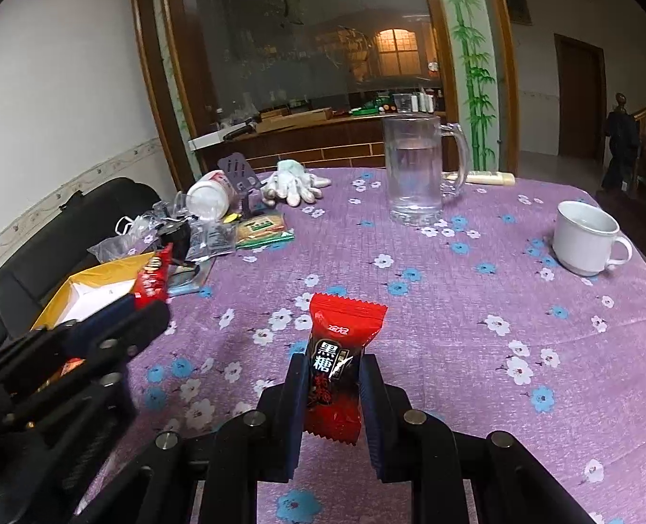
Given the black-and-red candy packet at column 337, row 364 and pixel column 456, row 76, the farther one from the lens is pixel column 456, row 76.
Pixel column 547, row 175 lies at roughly 240.0 centimetres from the camera.
